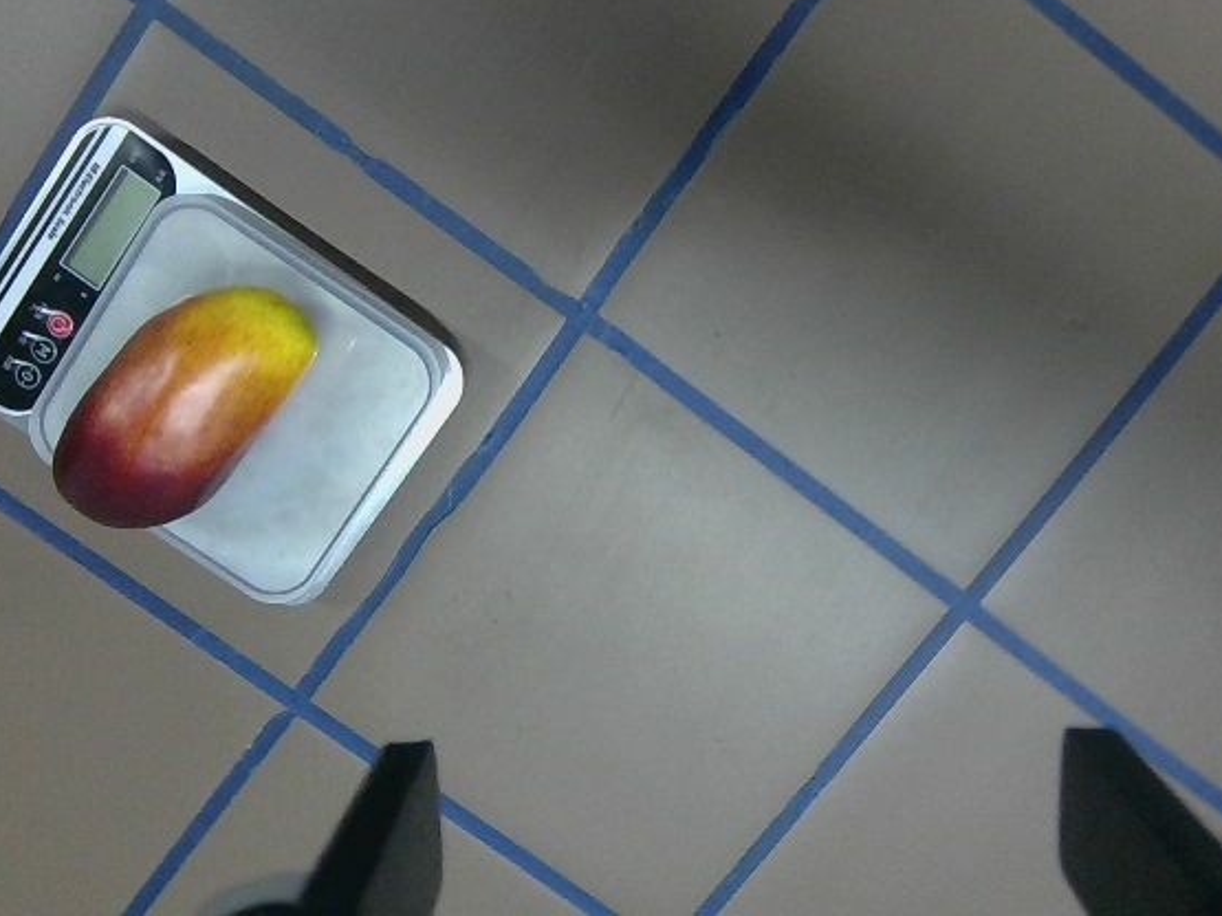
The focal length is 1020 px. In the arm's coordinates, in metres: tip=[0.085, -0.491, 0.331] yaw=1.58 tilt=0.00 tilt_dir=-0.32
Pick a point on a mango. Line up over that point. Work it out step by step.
Mango: pixel (168, 419)
Going straight down, the gripper lands at: (693, 431)
Error right in the picture: about -0.209 m
Error up in the picture: about 0.022 m
Picture right, in the arm's axes = (cos(yaw), sin(yaw)) = (cos(1.58), sin(1.58)) = (-0.009, 1.000)
Picture up, in the arm's axes = (-sin(yaw), cos(yaw)) = (-1.000, -0.009)
Move = error right * picture right + error up * picture up = -0.209 * (-0.009, 1.000) + 0.022 * (-1.000, -0.009) = (-0.020, -0.209) m
New position = tip + move = (0.085, -0.491) + (-0.020, -0.209) = (0.065, -0.700) m
Length of the move = sqrt((-0.020)^2 + (-0.209)^2) = 0.210 m
Lined up before moving (within 0.02 m)? 0.210 >= 0.02, so no
